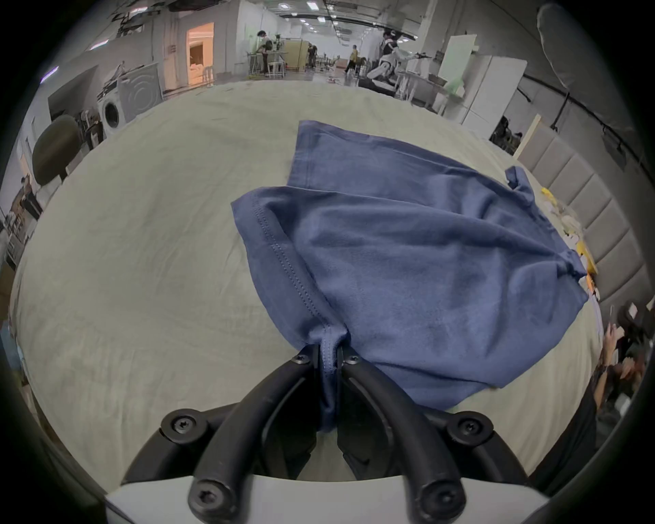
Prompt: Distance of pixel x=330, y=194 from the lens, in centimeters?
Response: 15.0 cm.

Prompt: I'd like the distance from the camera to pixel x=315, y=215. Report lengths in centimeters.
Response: 14.6 cm.

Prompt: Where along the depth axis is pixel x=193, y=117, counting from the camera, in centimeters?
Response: 24.9 cm.

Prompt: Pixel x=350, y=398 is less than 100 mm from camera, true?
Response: Yes.

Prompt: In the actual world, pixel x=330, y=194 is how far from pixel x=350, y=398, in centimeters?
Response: 13.8 cm.

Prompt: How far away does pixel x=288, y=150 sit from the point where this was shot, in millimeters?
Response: 184 mm.

